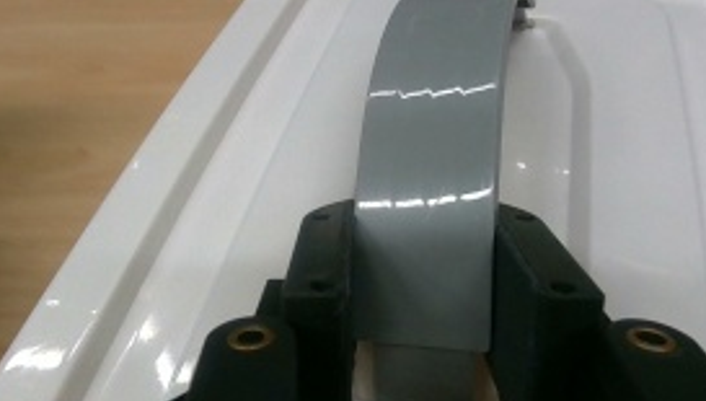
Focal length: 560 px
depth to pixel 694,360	6 centimetres
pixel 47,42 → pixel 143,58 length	7 centimetres
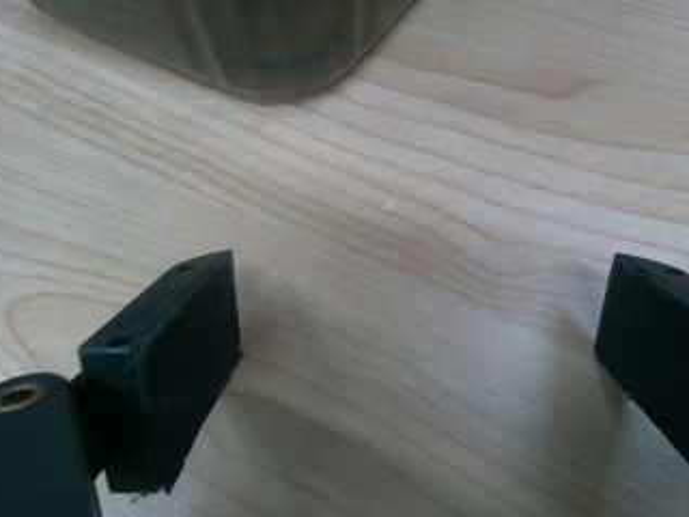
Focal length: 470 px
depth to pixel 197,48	12 centimetres
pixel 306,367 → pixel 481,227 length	5 centimetres
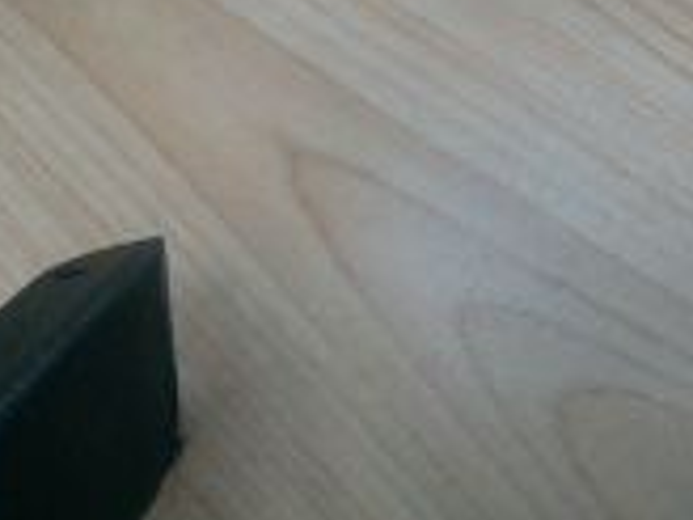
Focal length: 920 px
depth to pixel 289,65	13 centimetres
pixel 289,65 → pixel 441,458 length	6 centimetres
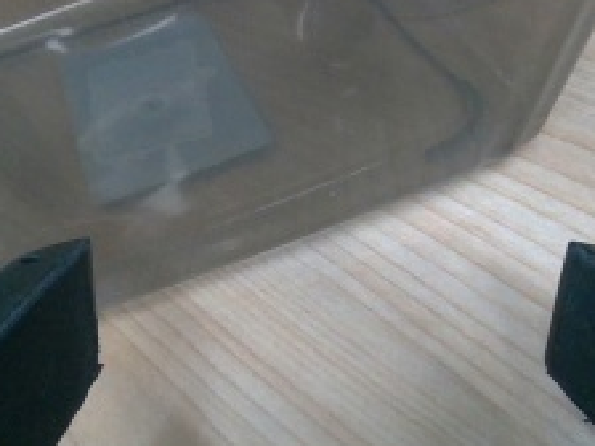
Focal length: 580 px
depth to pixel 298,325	13 centimetres
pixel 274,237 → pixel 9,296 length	8 centimetres
